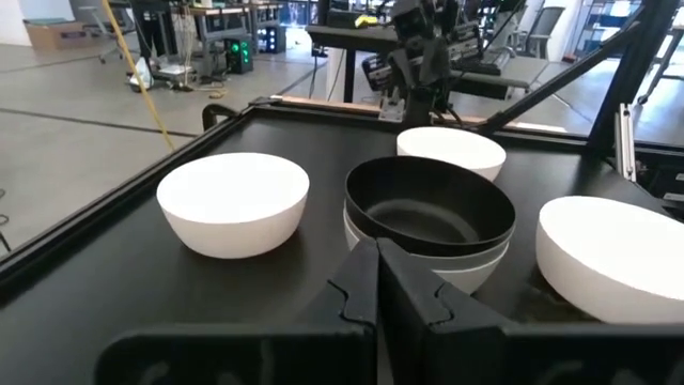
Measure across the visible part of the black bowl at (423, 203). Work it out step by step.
Real span ~ 15.8 cm
Edges: (346, 195), (514, 219)
Span in the image = sqrt((514 - 346)**2 + (219 - 195)**2) = 170 px
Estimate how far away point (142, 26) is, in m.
4.025
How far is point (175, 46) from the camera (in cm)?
432.2
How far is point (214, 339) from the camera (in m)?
0.034
